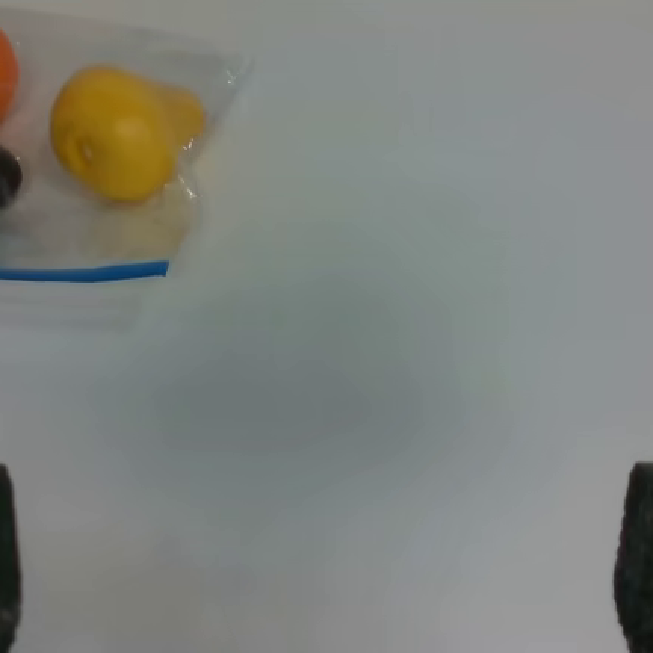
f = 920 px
### From fingertips to the bag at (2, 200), what's the distance (centimeters)?
44.2

